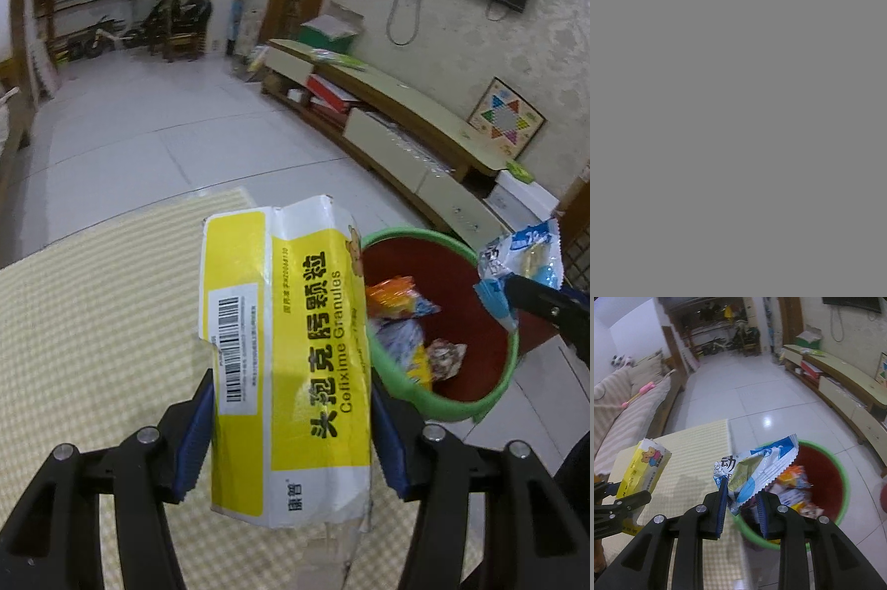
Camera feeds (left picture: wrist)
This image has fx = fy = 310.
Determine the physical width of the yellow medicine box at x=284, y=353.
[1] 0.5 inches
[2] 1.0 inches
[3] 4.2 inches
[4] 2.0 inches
4
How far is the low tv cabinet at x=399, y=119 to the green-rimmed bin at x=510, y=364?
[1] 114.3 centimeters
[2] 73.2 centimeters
1
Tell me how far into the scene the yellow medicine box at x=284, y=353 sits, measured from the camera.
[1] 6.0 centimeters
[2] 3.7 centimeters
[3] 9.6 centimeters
3
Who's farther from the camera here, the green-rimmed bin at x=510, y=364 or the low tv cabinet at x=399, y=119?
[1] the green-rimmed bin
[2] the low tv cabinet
2
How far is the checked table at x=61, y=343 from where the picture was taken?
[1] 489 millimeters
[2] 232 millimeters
2
